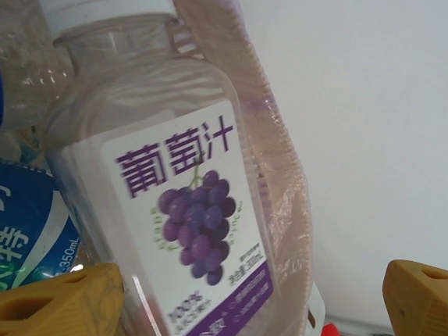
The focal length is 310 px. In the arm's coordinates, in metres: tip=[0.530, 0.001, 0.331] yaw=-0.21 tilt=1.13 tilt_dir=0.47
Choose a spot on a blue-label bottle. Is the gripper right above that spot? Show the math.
Blue-label bottle: pixel (26, 229)
Where the gripper would land: (183, 269)
Offset right in the picture ~ -0.028 m
Offset up in the picture ~ 0.015 m
Picture right, in the arm's axes = (cos(yaw), sin(yaw)) = (cos(-0.21), sin(-0.21)) = (0.978, -0.208)
Picture up, in the arm's axes = (-sin(yaw), cos(yaw)) = (0.208, 0.978)
Move = offset right * picture right + offset up * picture up = -0.028 * (0.978, -0.208) + 0.015 * (0.208, 0.978) = (-0.024, 0.020) m
Target = tip + move = (0.530, 0.001) + (-0.024, 0.020) = (0.506, 0.021) m
Length of the move = sqrt((-0.024)**2 + 0.020**2) = 0.031 m
Lined up (within 0.02 m)? 0.031 >= 0.02, so no
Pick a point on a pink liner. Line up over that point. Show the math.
Pink liner: pixel (285, 187)
Where the gripper would land: (183, 269)
Offset right in the picture ~ 0.076 m
Offset up in the picture ~ 0.034 m
Picture right, in the arm's axes = (cos(yaw), sin(yaw)) = (cos(-0.21), sin(-0.21)) = (0.978, -0.208)
Picture up, in the arm's axes = (-sin(yaw), cos(yaw)) = (0.208, 0.978)
Move = offset right * picture right + offset up * picture up = 0.076 * (0.978, -0.208) + 0.034 * (0.208, 0.978) = (0.081, 0.017) m
Target = tip + move = (0.530, 0.001) + (0.081, 0.017) = (0.611, 0.018) m
Length of the move = sqrt(0.081**2 + 0.017**2) = 0.083 m
Already lined up (within 0.02 m)? 0.083 >= 0.02, so no
